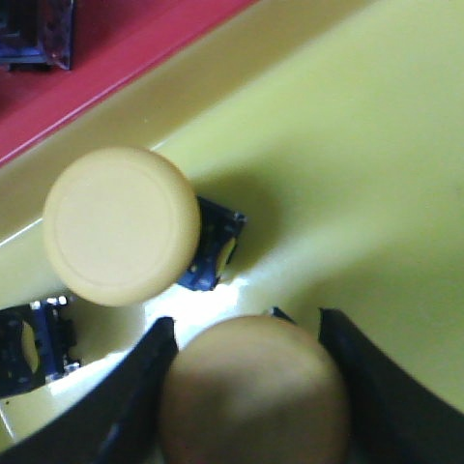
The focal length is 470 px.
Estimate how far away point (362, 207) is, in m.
0.18
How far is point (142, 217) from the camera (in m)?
0.11
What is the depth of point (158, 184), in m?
0.11
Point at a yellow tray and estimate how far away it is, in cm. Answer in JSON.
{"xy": [379, 134], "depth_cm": 17.9}
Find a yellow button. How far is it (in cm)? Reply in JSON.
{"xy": [122, 213], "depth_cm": 11.1}
